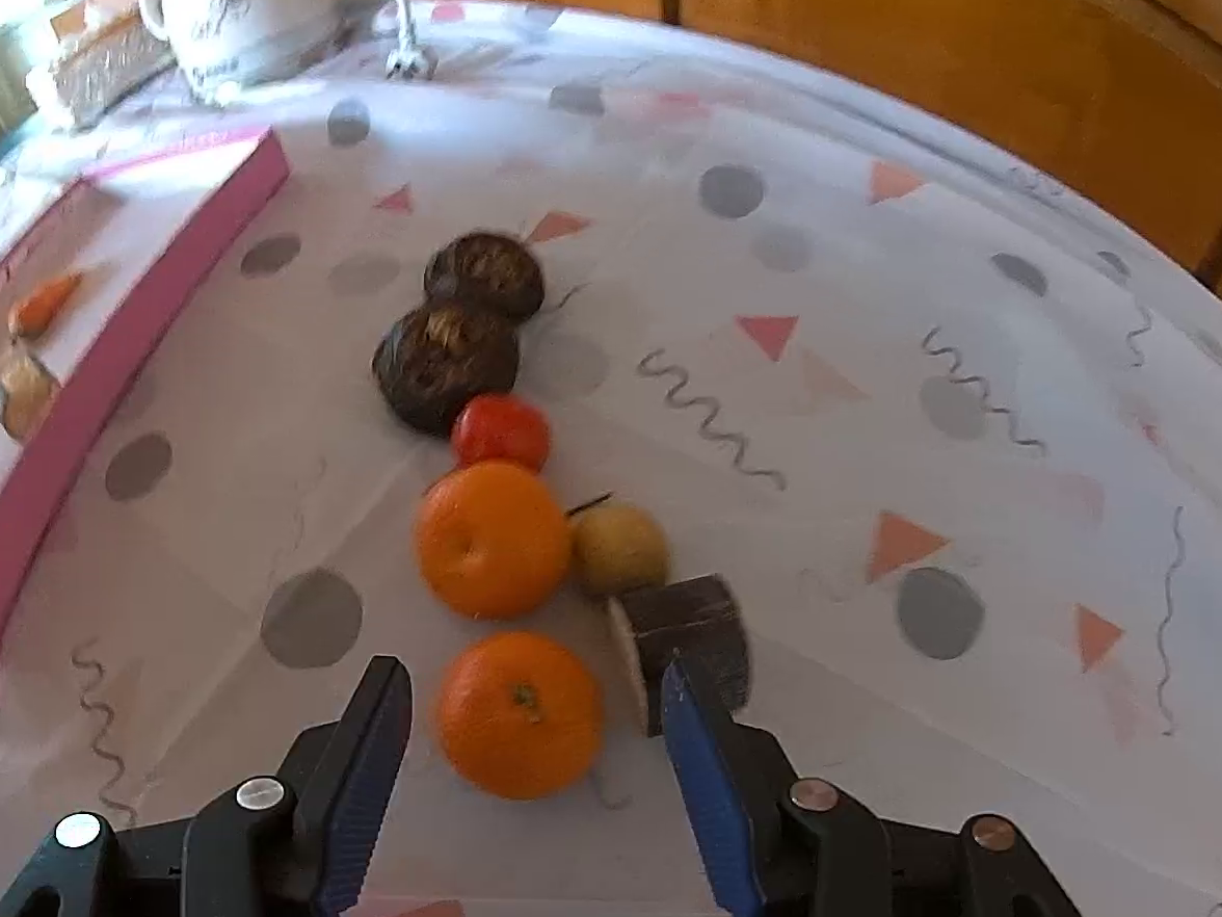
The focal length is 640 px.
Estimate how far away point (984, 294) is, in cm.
21.7
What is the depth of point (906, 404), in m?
0.21
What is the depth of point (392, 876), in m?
0.14
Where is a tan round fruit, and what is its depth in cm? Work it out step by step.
Location: (620, 551)
Edge pixels: (573, 556), (664, 537)
Apparent span = √((664 - 573)² + (556 - 537)²) = 93 px
Physical span ≈ 2.5 cm
Depth = focal length × physical span / apparent span = 640 × 2.5 / 93 = 17.2 cm
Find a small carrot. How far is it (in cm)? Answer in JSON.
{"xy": [31, 316], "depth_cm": 26.0}
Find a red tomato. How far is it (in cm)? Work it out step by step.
Location: (499, 424)
Edge pixels: (453, 427), (550, 435)
Apparent span = √((550 - 453)² + (435 - 427)²) = 97 px
Physical span ≈ 2.9 cm
Depth = focal length × physical span / apparent span = 640 × 2.9 / 97 = 19.1 cm
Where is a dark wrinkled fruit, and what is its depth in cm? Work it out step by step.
Location: (447, 354)
Edge pixels: (388, 403), (504, 318)
Apparent span = √((504 - 388)² + (403 - 318)²) = 144 px
Physical span ≈ 4.8 cm
Depth = focal length × physical span / apparent span = 640 × 4.8 / 144 = 21.3 cm
